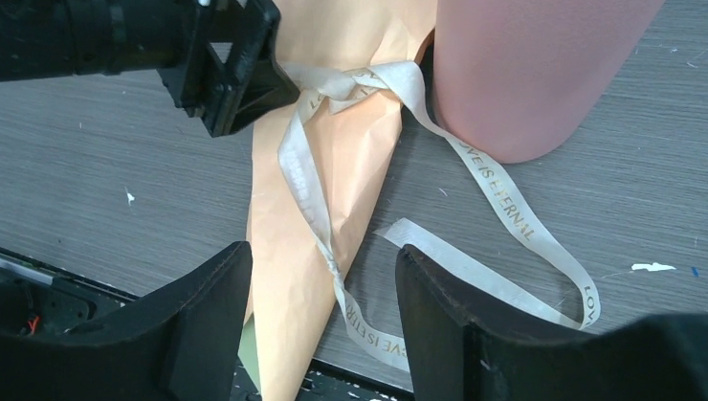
How far is point (603,43) from point (497,154) (centimeters)? -> Approx. 14.9 centimetres
How far is point (253,348) from point (526,30) (centimeters)? -> Approx. 33.3 centimetres
How far is point (423,299) from point (458,214) (centimeters)? -> Approx. 27.3 centimetres
distance from camera to point (458,214) (centimeters)? -> Approx. 37.0 centimetres
Could you check which is nearer to the camera, point (24,391) or point (603,43)? -> Point (24,391)
